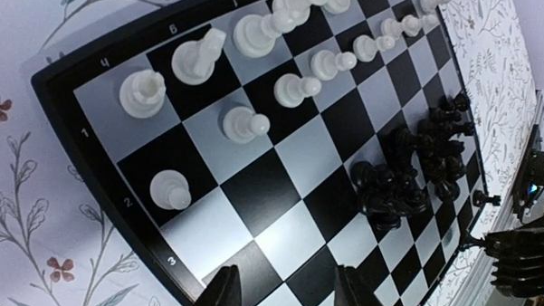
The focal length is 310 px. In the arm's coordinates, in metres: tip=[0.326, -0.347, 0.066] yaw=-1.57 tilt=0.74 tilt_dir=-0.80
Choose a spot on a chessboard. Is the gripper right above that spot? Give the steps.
Chessboard: pixel (272, 211)
Spot straight below the gripper: (234, 241)
Error right in the image ≈ 0.020 m
Error up in the image ≈ 0.012 m
Image right, in the arm's axes = (cos(yaw), sin(yaw)) = (cos(-1.57), sin(-1.57)) = (0.001, -1.000)
Image up, in the arm's axes = (-sin(yaw), cos(yaw)) = (1.000, 0.001)
Move = error right × image right + error up × image up = 0.020 × (0.001, -1.000) + 0.012 × (1.000, 0.001) = (0.012, -0.020) m
Target = tip + move = (0.326, -0.347) + (0.012, -0.020) = (0.338, -0.367) m
Distance to move = √(0.012² + (-0.020)²) = 0.023 m
Lined up (within 0.02 m)? 0.023 ≥ 0.02, so no
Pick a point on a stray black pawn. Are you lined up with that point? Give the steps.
Stray black pawn: pixel (480, 199)
Spot straight below the gripper: (234, 241)
Error right in the image ≈ 0.250 m
Error up in the image ≈ -0.017 m, after correcting for the viewing angle (in raw pixels, the point is above the landing spot)
Image right, in the arm's axes = (cos(yaw), sin(yaw)) = (cos(-1.57), sin(-1.57)) = (0.001, -1.000)
Image up, in the arm's axes = (-sin(yaw), cos(yaw)) = (1.000, 0.001)
Move = error right × image right + error up × image up = 0.250 × (0.001, -1.000) + (-0.017) × (1.000, 0.001) = (-0.017, -0.250) m
Target = tip + move = (0.326, -0.347) + (-0.017, -0.250) = (0.309, -0.597) m
Distance to move = √((-0.017)² + (-0.250)²) = 0.251 m
Lined up (within 0.02 m)? 0.251 ≥ 0.02, so no
